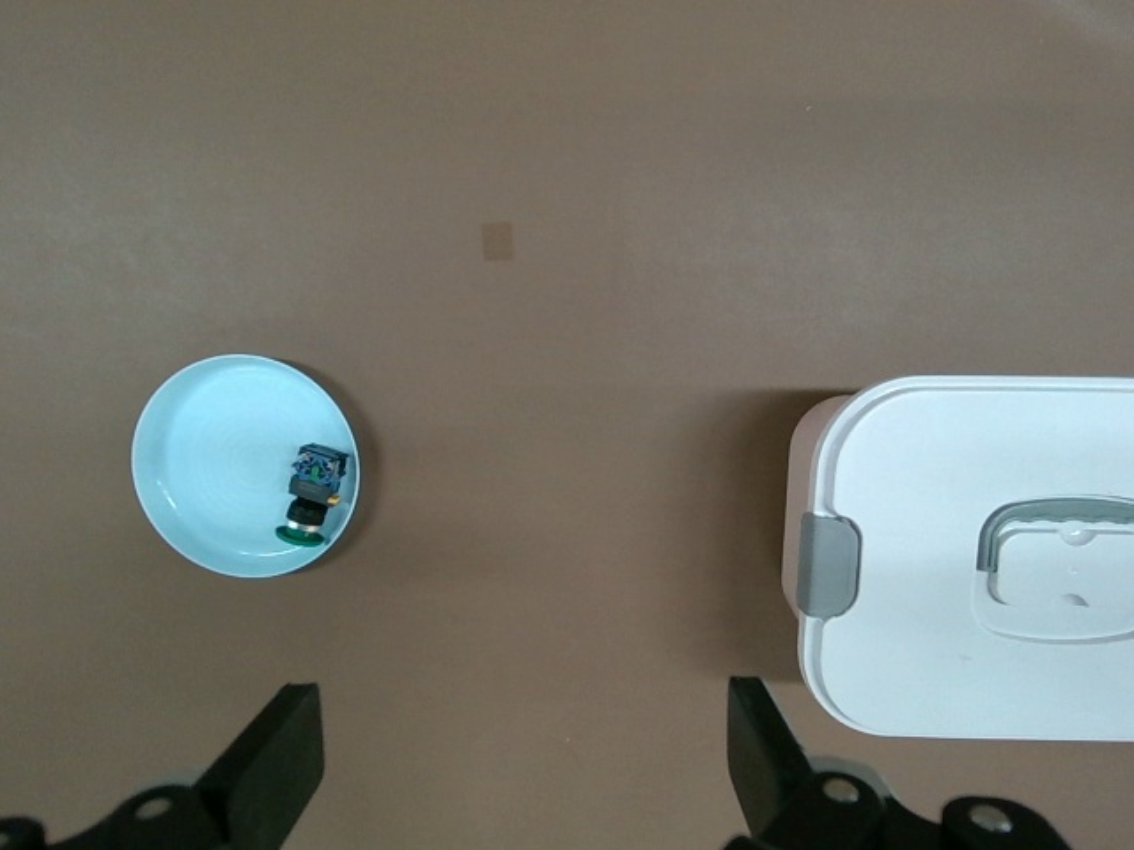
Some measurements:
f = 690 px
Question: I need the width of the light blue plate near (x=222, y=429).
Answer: about 0.184 meters

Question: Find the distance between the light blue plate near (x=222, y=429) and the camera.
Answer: about 0.568 meters

